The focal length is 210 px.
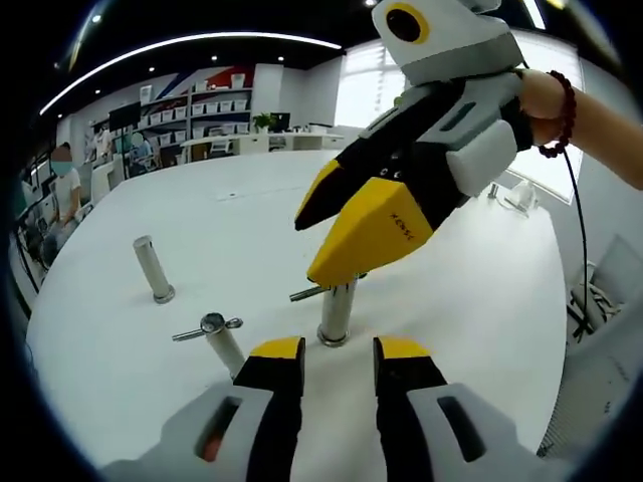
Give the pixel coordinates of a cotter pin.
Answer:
(309,293)

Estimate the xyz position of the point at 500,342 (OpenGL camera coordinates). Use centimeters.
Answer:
(16.8, -10.0, -14.9)

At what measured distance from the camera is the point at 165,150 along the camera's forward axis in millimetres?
3252

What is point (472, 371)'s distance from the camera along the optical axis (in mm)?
128

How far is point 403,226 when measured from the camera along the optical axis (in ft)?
0.24

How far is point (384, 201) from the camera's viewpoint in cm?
6.9

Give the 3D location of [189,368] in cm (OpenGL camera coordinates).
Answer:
(-10.8, -9.1, -11.0)

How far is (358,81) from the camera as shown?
306.5 centimetres

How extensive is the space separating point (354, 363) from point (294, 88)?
5.91 meters

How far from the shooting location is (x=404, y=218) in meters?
0.07

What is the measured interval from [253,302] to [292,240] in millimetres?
114

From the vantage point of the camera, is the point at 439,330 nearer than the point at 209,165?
Yes

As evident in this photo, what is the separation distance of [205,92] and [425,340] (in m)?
5.45

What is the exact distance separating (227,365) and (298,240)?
0.625 feet

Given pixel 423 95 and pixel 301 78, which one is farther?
pixel 301 78

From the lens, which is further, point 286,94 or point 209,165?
point 286,94

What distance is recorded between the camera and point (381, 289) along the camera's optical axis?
0.21m

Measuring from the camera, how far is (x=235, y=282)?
19.6cm
